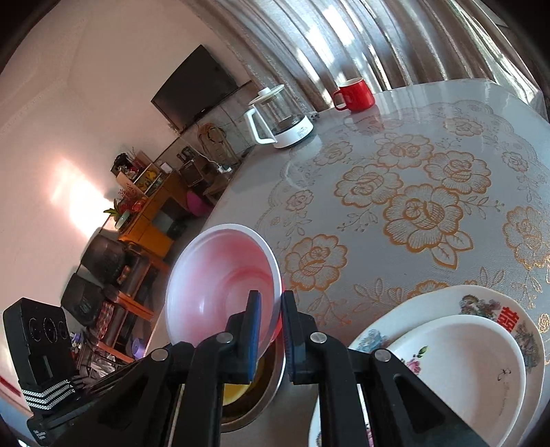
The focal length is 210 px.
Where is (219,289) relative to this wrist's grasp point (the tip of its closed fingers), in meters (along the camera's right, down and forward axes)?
(-0.050, 0.011, 0.068)

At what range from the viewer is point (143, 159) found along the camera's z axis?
105.02 inches

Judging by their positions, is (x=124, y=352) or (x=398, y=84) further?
(x=124, y=352)

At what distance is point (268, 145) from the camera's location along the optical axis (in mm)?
667

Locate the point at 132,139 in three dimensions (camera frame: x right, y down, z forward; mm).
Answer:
(-2016, -1487, 2364)

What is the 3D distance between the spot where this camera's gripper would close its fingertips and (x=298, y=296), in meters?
0.131

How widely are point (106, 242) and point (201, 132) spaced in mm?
1873

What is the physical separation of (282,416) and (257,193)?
438 millimetres

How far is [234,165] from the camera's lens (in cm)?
219.8

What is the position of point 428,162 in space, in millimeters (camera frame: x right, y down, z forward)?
(249, -121, 245)

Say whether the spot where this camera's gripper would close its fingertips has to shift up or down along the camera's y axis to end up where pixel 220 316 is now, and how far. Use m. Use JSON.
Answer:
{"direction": "down", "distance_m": 0.036}

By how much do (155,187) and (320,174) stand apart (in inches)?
115.69

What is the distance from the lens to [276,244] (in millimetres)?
336

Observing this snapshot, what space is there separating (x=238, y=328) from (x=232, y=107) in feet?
7.213

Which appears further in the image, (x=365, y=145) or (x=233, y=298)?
(x=365, y=145)

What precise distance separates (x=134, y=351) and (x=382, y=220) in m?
2.414

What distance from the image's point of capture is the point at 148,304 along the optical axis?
231.7 centimetres

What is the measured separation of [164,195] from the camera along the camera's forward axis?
8.486 ft

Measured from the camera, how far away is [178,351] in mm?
75

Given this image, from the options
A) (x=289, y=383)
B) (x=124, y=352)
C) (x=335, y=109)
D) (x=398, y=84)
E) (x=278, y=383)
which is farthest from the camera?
(x=124, y=352)

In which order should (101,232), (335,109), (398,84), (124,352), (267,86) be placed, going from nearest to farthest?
(335,109) → (398,84) → (267,86) → (124,352) → (101,232)

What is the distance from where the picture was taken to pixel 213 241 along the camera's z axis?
177mm

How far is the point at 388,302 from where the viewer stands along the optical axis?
0.597 feet

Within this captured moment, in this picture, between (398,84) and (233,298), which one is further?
(398,84)

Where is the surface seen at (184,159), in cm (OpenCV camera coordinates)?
(-111.1, -105.3, 246.6)

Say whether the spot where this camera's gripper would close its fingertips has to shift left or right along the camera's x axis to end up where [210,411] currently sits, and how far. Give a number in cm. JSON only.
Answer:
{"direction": "left", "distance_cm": 1.9}

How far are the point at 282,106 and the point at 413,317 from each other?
1.824 ft
